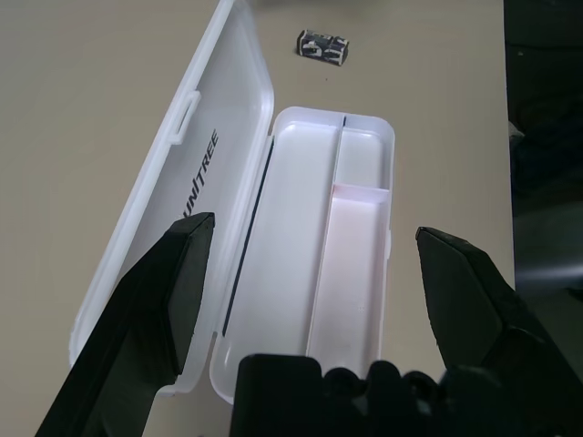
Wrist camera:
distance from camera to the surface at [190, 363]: 181 mm
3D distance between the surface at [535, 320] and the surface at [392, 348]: 131 mm
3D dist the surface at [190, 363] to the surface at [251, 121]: 156 mm
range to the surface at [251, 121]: 246 mm
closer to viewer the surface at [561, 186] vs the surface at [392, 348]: the surface at [392, 348]
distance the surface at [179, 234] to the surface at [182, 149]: 78 mm
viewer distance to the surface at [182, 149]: 166 mm
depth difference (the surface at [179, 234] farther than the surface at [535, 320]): 23 mm
